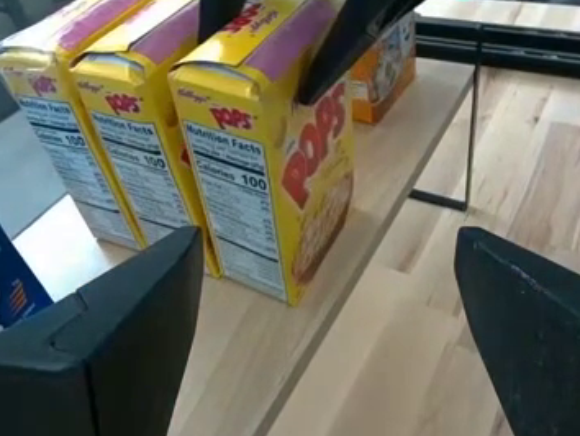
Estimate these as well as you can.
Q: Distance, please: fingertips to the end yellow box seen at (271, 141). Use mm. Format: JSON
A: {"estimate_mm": 88}
